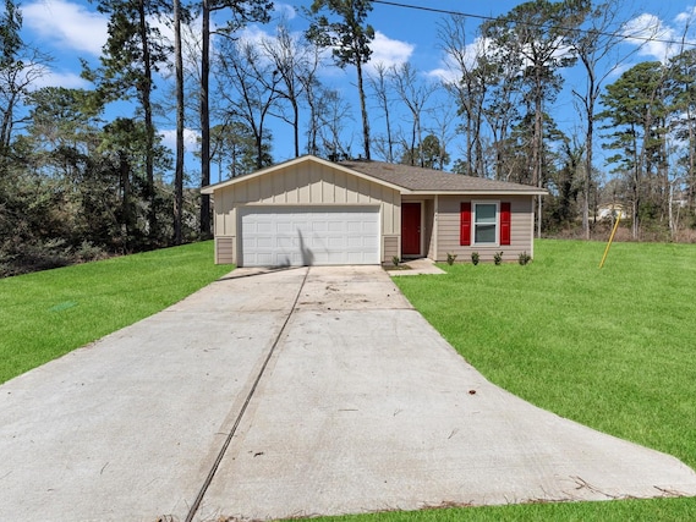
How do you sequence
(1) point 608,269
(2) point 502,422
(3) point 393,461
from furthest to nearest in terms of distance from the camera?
(1) point 608,269 > (2) point 502,422 > (3) point 393,461

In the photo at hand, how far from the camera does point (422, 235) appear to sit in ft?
48.7

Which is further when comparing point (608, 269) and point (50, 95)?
point (50, 95)

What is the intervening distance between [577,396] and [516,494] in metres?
1.64

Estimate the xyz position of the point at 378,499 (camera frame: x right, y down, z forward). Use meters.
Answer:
(0.17, 1.30, 2.27)

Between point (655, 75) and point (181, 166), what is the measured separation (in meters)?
30.8

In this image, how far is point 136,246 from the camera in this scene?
20.2 meters

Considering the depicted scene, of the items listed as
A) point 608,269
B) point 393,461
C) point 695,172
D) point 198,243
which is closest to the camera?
point 393,461

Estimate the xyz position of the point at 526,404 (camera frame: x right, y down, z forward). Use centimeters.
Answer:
(148, 119, 347)

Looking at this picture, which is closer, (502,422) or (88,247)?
(502,422)

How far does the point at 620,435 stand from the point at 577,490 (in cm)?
86

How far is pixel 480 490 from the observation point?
2347 millimetres

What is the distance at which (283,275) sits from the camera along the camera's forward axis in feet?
36.3

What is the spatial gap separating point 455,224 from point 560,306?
21.5 feet

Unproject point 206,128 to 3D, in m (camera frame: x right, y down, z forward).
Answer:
(-7.99, -7.43, 23.45)

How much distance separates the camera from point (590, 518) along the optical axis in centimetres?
212

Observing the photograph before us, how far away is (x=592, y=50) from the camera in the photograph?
2562cm

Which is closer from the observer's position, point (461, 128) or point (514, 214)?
point (514, 214)

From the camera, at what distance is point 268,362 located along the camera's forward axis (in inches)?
176

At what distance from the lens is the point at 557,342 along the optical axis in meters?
5.09

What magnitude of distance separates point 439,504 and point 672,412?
231cm

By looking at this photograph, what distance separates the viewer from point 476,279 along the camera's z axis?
33.5ft

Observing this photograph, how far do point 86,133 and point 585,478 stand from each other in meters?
21.7
